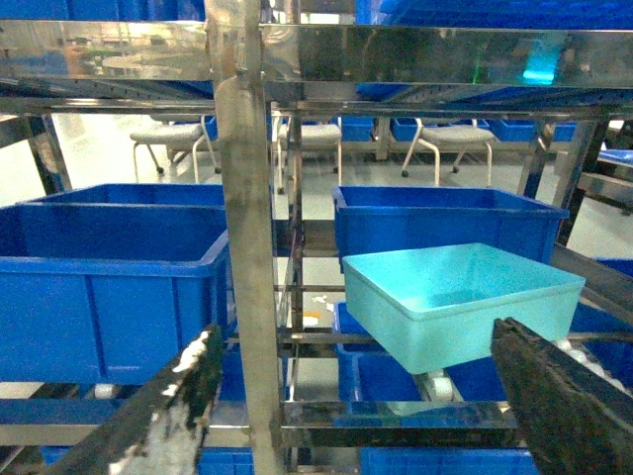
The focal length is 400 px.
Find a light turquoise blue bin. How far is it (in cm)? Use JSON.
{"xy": [445, 322], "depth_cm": 53.1}
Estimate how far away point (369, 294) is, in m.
0.634
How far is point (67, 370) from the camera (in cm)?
49.9
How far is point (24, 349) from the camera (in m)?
0.490
